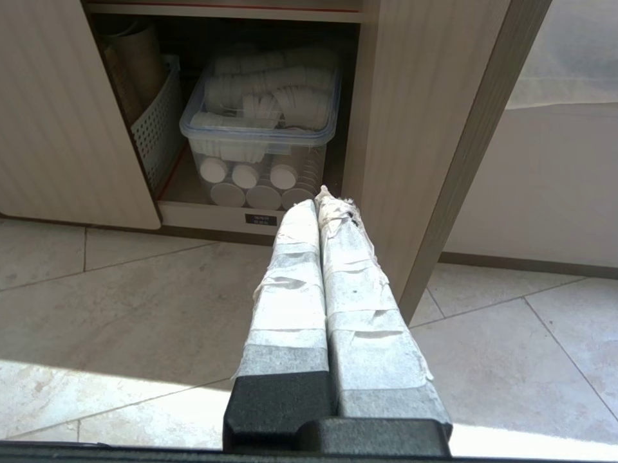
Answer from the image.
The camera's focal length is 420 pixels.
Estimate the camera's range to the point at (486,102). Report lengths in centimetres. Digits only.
19.6

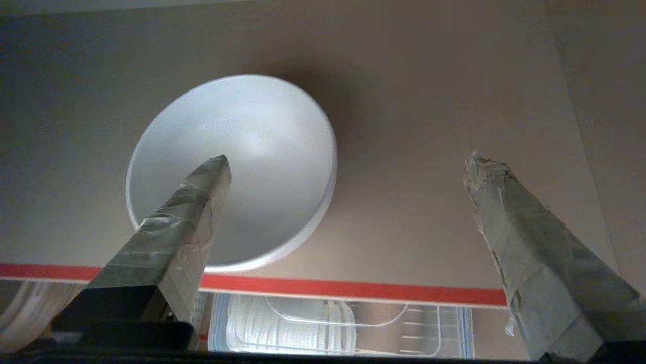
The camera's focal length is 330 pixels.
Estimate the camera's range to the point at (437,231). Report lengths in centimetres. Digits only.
21.4

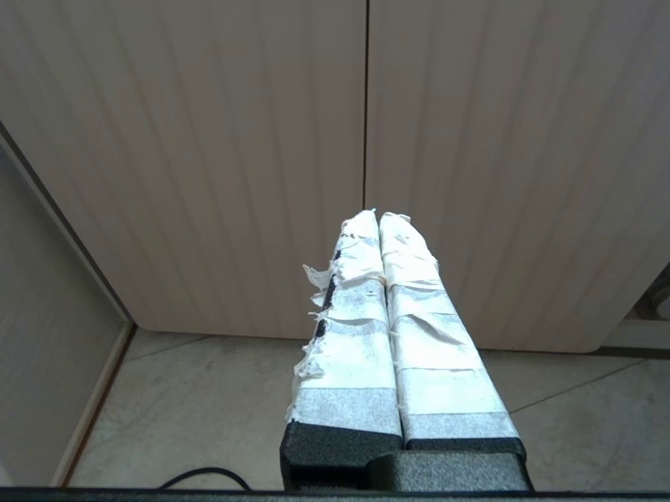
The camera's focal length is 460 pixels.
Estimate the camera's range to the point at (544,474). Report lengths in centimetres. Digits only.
73.7

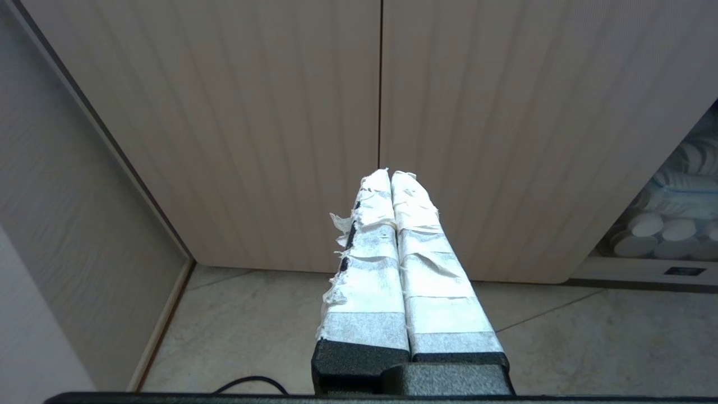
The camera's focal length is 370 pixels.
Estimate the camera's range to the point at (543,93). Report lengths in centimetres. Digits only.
47.0

